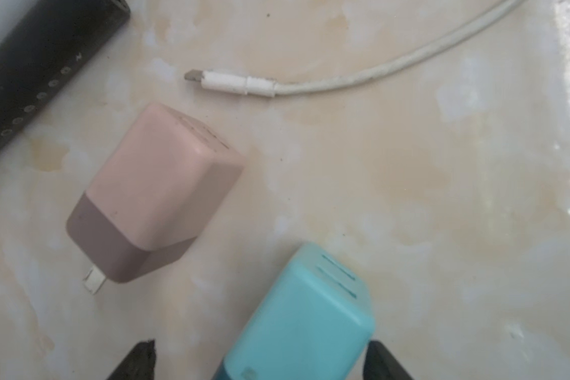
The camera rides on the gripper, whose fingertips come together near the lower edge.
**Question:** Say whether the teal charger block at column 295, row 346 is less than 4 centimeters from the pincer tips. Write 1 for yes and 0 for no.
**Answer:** 1

